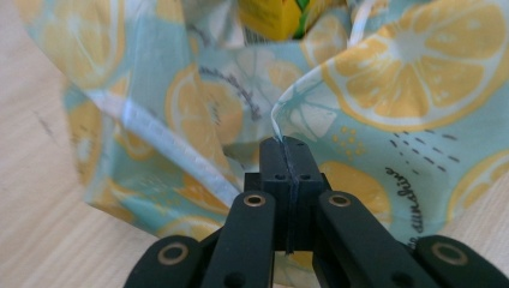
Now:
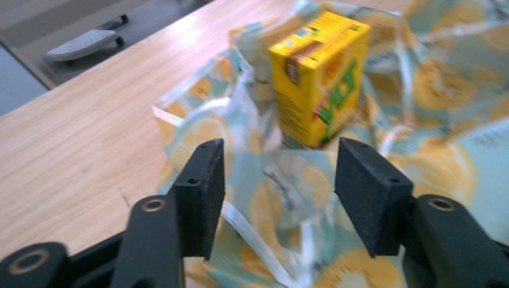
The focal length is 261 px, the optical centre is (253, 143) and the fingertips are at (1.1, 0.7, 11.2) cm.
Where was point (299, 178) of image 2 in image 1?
[265, 79]
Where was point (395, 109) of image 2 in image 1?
out of view
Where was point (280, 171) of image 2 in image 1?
[241, 72]
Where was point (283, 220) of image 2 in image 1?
[245, 132]
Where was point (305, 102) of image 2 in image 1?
out of view
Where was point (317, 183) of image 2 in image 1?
[288, 83]
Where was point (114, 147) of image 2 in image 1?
[24, 62]
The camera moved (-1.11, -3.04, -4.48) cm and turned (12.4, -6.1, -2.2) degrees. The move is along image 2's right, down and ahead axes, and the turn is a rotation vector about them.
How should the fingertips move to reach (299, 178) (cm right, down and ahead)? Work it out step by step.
In image 1: (265, 79)
Lens distortion: small
Without the rotation = (265, 79) rotated by (-12.4, 6.1, 2.2) degrees = (294, 137)
Parallax in y = 137 - 178 = -41 px
Pixels from centre = 137 - 143 = -6 px
Depth = (focal length · move down - pixels from centre · move ahead) / parallax = (261 · (-3.04) - (-6) · (-4.48)) / (-41) = (-793.44 - 26.88) / (-41) = -820.32 / (-41) = 20.0 cm
Right of the camera = (x - centre x) · depth / focal length = (299 - 253) · 20.0 / 261 = 3.5 cm
Down from the camera = (y - centre y) · depth / focal length = (178 - 143) · 20.0 / 261 = 2.7 cm
Offset = (right, down, depth) - fingertips = (3.5, 2.7, 20.0) - (1.1, 0.7, 11.2) = (2.4, 2.0, 8.8) cm
Would closing now pinch that exact spot? no
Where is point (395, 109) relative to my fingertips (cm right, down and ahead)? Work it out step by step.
In image 1: out of view, so can't triangulate
Depth ≈ 24.1 cm
Right of the camera ≈ 13.3 cm
Down from the camera ≈ -3.1 cm
Offset = (right, down, depth) - fingertips = (13.3, -3.1, 24.1) - (1.1, 0.7, 11.2) = (12.2, -3.8, 12.9) cm
Would closing now pinch that exact spot? no
